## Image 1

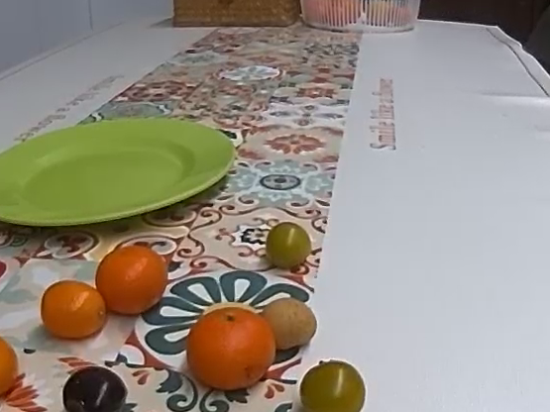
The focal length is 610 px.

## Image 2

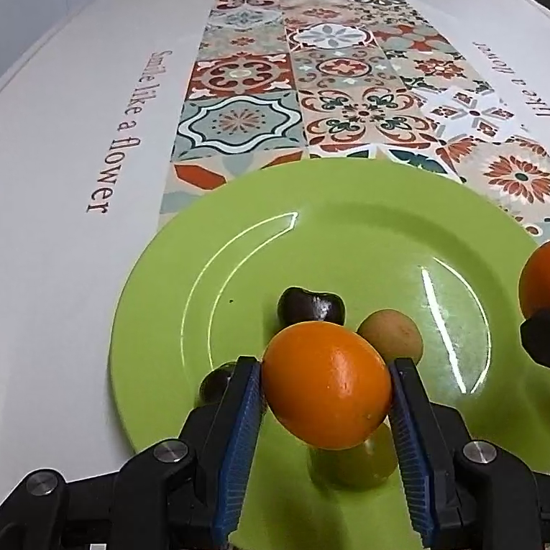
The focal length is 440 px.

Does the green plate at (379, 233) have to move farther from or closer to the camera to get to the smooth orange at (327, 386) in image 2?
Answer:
Closer.
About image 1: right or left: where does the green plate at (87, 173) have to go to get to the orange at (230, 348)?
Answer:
Right.
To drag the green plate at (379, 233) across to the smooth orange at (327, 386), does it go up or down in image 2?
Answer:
Down.
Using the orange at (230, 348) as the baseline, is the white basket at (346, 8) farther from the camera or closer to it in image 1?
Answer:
Farther.
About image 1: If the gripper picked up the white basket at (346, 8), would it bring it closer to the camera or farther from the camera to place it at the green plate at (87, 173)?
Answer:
Closer.
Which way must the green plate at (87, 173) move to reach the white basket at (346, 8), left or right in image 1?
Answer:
Right.
